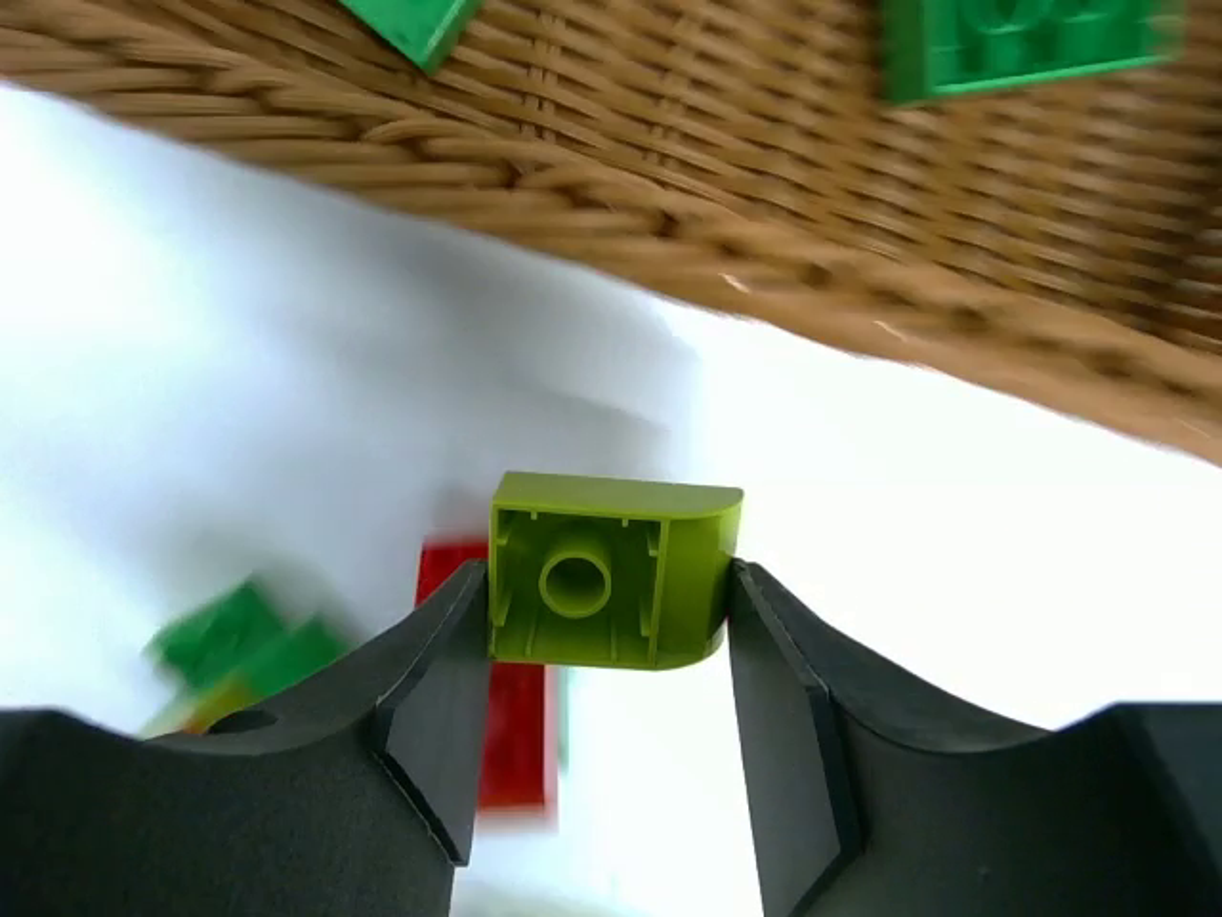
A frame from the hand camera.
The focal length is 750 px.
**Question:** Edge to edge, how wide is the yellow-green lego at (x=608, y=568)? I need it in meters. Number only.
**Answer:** 0.042

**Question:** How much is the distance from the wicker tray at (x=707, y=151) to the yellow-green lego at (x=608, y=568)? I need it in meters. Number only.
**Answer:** 0.098

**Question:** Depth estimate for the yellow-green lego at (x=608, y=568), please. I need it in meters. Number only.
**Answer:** 0.131

